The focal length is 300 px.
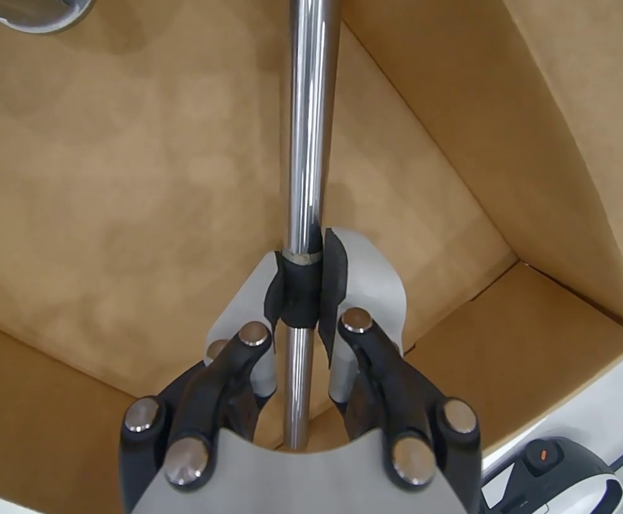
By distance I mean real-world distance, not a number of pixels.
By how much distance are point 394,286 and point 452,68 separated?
2.64 inches

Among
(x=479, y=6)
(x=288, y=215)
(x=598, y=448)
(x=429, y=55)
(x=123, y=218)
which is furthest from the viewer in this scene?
(x=598, y=448)

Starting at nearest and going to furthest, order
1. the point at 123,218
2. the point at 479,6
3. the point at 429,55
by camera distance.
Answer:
the point at 479,6 → the point at 429,55 → the point at 123,218

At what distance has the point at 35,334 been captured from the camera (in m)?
0.148

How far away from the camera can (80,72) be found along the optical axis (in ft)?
0.332

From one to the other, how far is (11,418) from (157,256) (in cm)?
9.2

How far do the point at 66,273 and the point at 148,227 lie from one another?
4.6cm

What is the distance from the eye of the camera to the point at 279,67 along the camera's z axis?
0.108m

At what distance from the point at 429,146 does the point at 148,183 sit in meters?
0.121

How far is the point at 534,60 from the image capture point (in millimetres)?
58

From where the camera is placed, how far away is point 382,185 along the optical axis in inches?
5.28

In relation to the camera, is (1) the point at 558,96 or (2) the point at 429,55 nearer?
(1) the point at 558,96

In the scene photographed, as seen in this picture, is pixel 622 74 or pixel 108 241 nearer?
pixel 622 74

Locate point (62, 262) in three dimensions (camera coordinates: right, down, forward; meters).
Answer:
(-0.112, 0.003, 0.134)

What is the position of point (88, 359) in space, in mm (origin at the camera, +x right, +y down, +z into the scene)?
(-116, 54, 159)

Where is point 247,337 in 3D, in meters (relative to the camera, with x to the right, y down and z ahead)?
(-0.018, 0.022, 0.084)

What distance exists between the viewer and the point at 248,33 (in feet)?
0.333

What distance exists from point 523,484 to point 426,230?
4.961 ft

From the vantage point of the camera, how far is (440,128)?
0.113m

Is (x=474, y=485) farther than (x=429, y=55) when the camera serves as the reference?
No

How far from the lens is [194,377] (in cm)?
7.6

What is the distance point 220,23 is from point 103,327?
14.8 cm

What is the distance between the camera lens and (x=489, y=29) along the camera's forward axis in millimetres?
59
